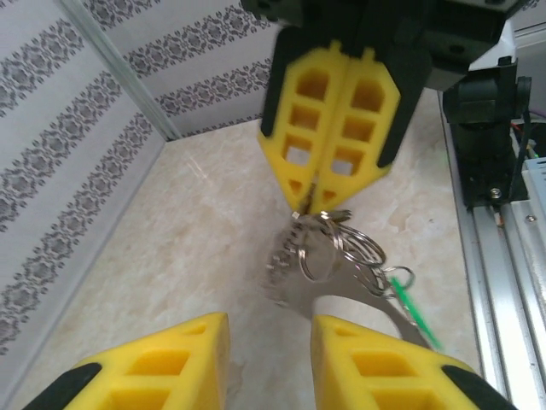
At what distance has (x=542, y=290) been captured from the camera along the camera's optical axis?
13.62 inches

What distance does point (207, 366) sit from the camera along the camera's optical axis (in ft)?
0.220

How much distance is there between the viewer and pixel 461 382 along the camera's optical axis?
0.059 metres

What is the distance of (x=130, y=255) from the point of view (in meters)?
0.695

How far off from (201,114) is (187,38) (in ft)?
0.707

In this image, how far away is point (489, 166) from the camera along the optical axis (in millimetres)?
451

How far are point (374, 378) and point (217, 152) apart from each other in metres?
0.783

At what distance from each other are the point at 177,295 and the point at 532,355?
47.5cm

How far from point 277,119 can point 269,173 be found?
54.9cm

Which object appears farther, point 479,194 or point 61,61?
point 61,61

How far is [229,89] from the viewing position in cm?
87.4

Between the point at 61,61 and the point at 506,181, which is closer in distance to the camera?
the point at 506,181

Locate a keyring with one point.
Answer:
[304,263]

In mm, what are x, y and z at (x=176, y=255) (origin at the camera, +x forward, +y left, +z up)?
(633, 172, -90)

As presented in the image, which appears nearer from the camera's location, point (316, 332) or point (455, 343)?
point (316, 332)

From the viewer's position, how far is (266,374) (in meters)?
0.414

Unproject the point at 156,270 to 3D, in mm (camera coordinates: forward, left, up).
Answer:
(629, 208, -117)

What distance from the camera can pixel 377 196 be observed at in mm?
519
